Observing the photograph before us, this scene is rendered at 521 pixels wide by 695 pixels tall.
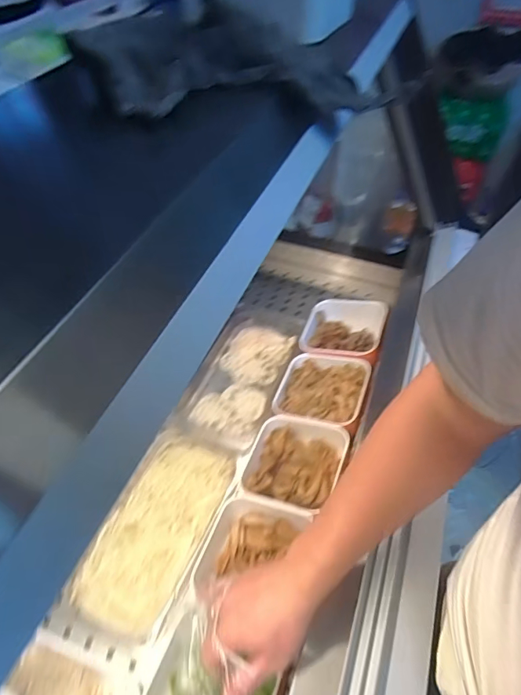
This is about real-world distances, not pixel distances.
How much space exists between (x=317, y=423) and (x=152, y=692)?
0.416m

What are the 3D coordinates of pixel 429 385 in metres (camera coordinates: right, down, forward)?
(0.154, 0.035, 0.403)

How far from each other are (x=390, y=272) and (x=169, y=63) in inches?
35.56

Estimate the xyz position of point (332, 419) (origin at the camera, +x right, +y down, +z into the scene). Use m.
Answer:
(0.121, 0.121, 0.742)

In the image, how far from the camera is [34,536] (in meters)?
0.164

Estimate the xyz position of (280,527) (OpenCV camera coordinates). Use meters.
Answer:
(0.030, 0.270, 0.663)

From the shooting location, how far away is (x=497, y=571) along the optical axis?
354 millimetres

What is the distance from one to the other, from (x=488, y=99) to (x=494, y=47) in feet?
0.527

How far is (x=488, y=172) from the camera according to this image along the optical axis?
63.23 inches

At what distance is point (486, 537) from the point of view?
0.382 metres

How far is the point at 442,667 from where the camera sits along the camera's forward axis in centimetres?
41.2

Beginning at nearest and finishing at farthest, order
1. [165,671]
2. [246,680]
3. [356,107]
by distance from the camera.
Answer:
[356,107]
[246,680]
[165,671]

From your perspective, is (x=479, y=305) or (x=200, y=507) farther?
(x=200, y=507)

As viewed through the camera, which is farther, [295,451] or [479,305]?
[295,451]

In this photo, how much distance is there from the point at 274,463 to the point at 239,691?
1.095ft

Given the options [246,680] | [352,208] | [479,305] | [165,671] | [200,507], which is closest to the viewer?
[479,305]

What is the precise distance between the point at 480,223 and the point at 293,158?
1.573 metres

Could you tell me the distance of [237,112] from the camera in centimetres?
34.8

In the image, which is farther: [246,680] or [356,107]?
[246,680]

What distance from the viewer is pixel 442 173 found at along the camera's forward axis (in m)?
1.598

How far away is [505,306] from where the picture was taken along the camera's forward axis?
26.3cm

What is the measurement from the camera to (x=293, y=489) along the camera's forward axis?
692mm

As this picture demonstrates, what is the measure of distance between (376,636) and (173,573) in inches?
11.96
